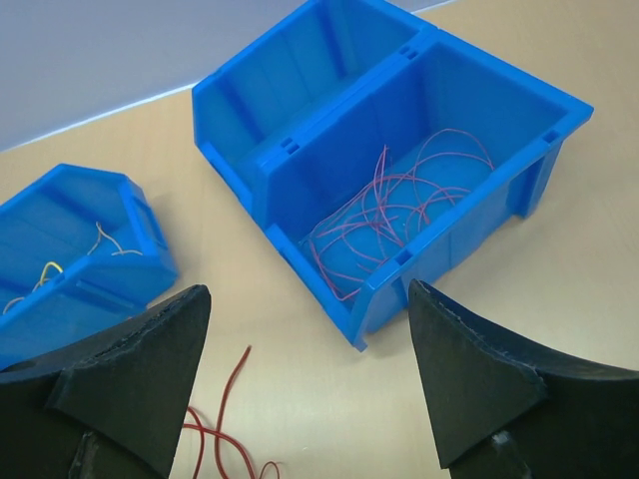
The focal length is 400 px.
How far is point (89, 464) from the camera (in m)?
0.074
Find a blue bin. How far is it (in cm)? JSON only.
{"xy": [442, 97], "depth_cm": 38.0}
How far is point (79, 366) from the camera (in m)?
0.074
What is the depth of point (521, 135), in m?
0.328
